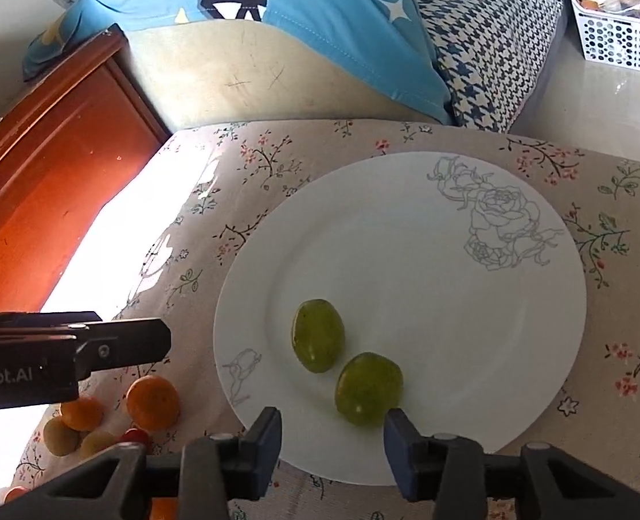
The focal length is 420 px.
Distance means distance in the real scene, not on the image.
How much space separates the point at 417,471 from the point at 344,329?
0.142 m

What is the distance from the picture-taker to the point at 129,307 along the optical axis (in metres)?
0.319

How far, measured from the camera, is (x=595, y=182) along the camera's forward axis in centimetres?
22.8

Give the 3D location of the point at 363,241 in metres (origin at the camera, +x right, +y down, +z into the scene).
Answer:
(0.026, -0.012, 0.260)

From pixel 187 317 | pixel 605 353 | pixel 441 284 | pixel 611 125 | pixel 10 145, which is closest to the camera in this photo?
pixel 605 353

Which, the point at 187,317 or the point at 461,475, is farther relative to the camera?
the point at 187,317

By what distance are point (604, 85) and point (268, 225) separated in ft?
3.291

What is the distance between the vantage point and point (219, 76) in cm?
38.0

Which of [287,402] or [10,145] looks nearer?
[287,402]

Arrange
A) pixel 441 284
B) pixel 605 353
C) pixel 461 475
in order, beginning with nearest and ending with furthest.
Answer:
pixel 461 475 → pixel 605 353 → pixel 441 284

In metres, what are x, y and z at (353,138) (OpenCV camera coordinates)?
(0.026, -0.096, 0.325)

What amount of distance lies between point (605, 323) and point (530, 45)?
0.612 metres

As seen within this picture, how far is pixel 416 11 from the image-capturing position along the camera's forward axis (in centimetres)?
28.2

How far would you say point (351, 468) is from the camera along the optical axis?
0.557 feet

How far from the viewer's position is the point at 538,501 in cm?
5.8

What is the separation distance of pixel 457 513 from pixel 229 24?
1.221ft

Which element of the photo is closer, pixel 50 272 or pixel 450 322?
pixel 450 322

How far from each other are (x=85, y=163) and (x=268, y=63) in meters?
0.228

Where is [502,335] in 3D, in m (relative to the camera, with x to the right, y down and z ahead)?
(0.088, 0.035, 0.190)

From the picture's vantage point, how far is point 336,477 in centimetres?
16.8

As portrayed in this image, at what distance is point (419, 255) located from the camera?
23.9 cm

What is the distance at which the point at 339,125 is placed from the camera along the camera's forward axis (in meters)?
0.340

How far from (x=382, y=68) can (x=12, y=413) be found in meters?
0.434
